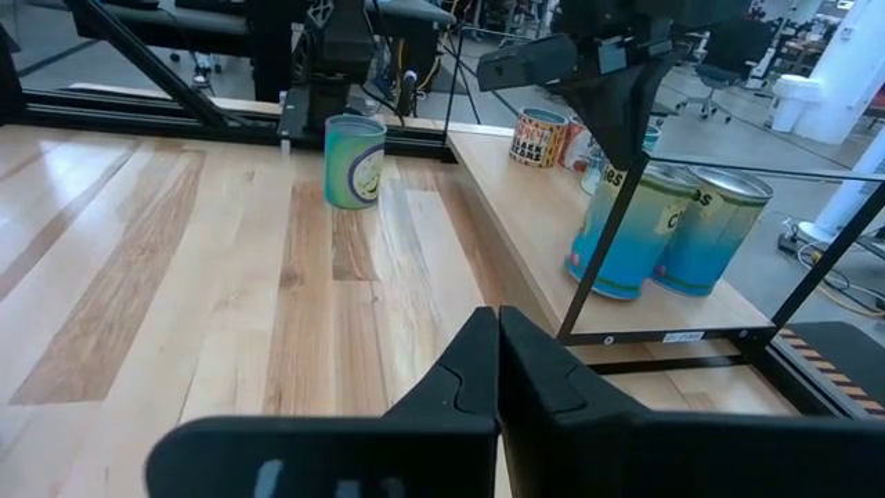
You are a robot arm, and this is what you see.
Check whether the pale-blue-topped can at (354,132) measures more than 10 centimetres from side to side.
nope
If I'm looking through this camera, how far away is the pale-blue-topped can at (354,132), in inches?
The pale-blue-topped can at (354,132) sits about 18.8 inches away.
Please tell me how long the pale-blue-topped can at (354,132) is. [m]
Estimated 0.102 metres.
